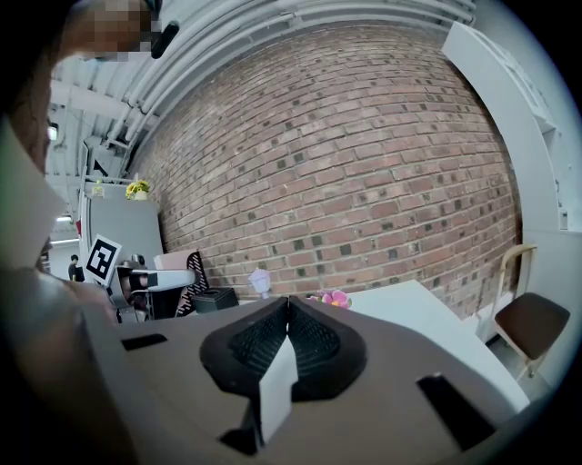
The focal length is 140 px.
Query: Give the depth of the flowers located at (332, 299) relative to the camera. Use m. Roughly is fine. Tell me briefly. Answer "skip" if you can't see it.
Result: I'd say 0.26 m.
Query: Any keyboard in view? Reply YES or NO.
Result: NO
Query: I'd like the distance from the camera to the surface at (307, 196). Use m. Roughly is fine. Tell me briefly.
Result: Around 0.54 m.
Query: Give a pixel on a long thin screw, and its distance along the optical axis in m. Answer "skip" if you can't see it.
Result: skip
